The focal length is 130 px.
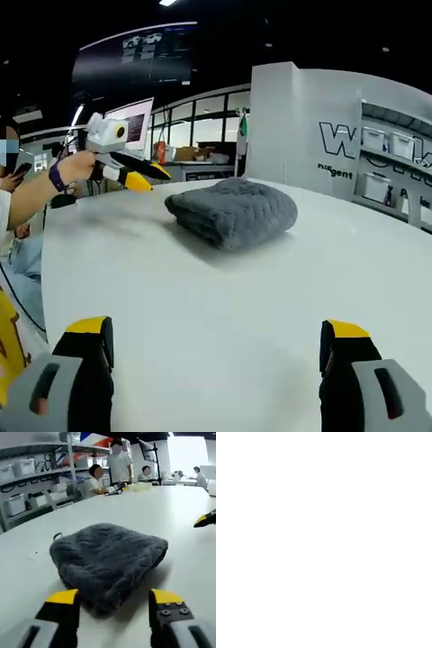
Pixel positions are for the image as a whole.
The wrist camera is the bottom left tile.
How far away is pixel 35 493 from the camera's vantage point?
2210 millimetres

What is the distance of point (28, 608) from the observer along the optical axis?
201mm

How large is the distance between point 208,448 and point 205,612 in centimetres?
674.6

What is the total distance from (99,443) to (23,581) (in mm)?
4997

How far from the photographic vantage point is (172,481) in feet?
11.022

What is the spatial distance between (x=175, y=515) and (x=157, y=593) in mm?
532

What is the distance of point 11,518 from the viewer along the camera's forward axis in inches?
67.20

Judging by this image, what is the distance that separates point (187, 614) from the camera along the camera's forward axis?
0.066m

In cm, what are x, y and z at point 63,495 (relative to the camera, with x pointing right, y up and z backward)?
(-91.6, 87.8, -250.4)

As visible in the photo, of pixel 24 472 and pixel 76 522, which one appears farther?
pixel 24 472

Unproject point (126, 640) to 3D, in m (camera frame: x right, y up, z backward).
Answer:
(0.020, -0.135, -0.141)

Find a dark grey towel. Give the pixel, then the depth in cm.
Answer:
[108,558], 21.9 cm

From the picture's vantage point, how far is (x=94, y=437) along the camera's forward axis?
3.601m

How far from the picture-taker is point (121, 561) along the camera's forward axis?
20.7cm

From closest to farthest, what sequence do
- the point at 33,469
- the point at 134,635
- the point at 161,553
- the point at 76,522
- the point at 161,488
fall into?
the point at 134,635
the point at 161,553
the point at 76,522
the point at 161,488
the point at 33,469

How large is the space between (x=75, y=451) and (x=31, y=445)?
5.186 ft

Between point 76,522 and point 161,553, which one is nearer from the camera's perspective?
point 161,553

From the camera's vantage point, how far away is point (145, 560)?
0.198 meters
